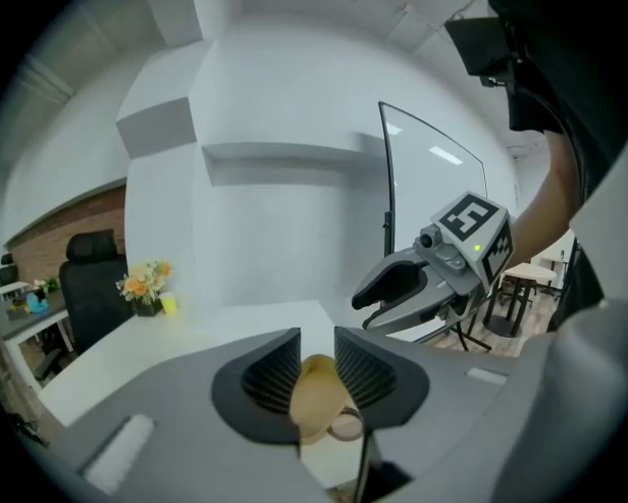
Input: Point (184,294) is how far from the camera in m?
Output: In camera coordinates, point (184,294) has a depth of 0.535 m.
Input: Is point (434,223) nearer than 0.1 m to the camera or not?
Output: no
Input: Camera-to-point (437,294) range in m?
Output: Point (437,294) has a depth from the camera of 0.124 m.
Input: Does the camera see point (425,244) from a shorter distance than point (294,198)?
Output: yes
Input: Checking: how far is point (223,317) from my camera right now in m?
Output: The distance from the camera to point (223,317) comes out to 0.501 m.
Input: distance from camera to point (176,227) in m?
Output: Point (176,227) is at a depth of 0.510 m.
